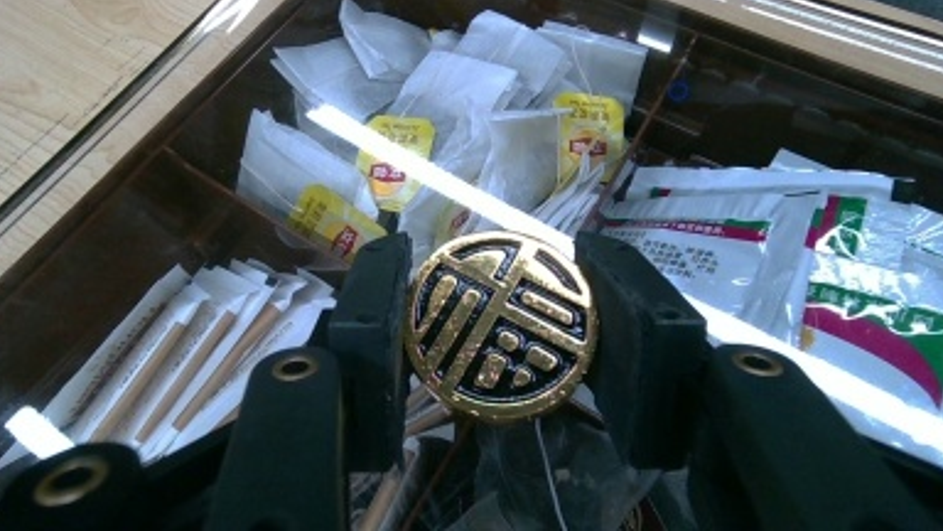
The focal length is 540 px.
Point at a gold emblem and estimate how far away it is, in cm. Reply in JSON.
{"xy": [502, 325], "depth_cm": 8.2}
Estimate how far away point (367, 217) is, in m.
0.17
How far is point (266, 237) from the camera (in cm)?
17.1
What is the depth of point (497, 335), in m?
0.08
